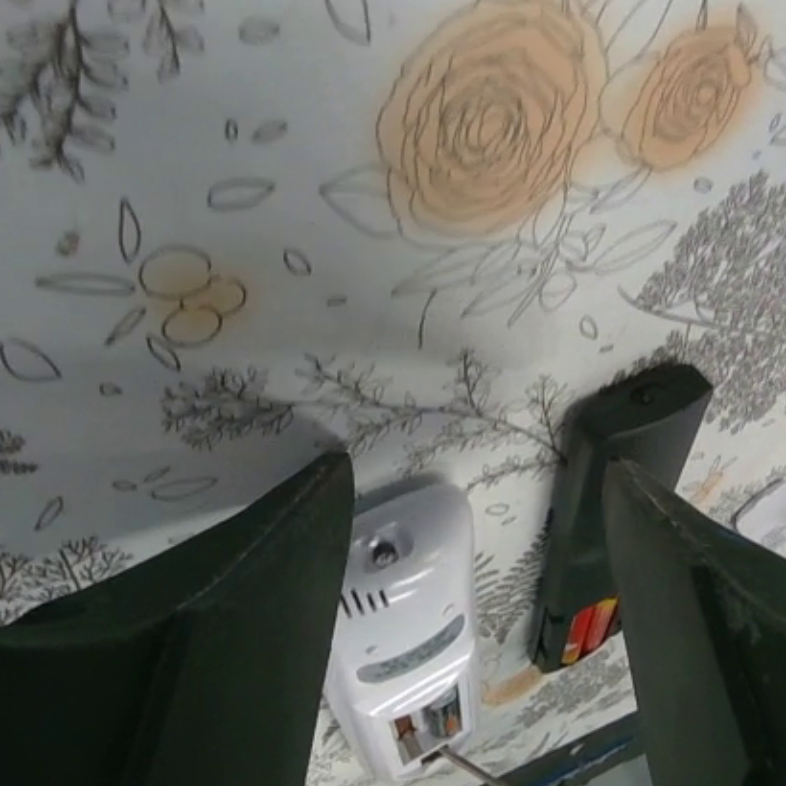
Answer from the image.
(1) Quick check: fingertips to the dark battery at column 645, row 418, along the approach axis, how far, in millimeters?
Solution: 25 millimeters.
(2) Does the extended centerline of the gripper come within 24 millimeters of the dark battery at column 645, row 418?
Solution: No.
